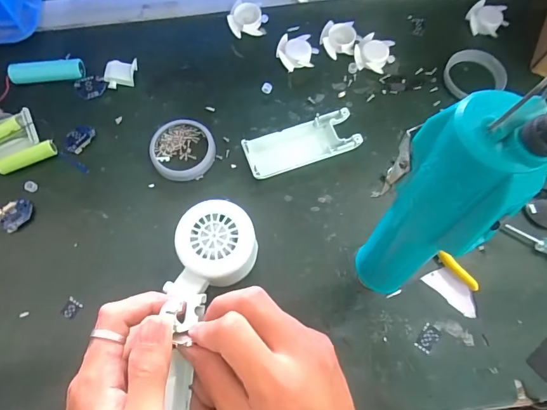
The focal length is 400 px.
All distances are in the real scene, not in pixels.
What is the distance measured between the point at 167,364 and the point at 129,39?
1.077ft

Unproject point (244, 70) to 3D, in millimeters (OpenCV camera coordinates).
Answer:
(-29, -136, 403)

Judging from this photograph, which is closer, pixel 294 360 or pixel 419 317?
pixel 294 360

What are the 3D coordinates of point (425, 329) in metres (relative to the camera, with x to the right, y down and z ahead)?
(0.120, 0.098, 0.315)

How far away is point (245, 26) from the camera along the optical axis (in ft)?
1.349

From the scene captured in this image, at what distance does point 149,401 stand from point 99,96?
0.287 m

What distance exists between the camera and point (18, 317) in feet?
1.049

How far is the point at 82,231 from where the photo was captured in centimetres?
34.8

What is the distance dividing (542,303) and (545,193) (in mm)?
103

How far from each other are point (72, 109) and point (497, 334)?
1.383ft

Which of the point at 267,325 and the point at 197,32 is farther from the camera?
the point at 197,32

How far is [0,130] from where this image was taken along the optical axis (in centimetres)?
36.2

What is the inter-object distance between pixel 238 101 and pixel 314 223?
0.144 meters

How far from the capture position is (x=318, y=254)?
33.7cm

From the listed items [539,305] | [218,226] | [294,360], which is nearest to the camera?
[294,360]

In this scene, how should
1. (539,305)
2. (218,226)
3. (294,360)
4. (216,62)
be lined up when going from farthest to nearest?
(216,62)
(539,305)
(218,226)
(294,360)

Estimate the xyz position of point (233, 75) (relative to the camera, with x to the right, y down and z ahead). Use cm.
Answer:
(-4.0, -12.9, 40.0)

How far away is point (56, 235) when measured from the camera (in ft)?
1.133

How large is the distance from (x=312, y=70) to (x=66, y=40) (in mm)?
255

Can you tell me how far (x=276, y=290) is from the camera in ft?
1.066

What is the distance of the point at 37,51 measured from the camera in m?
0.402

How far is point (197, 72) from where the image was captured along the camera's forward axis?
402mm

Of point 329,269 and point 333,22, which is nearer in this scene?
point 329,269
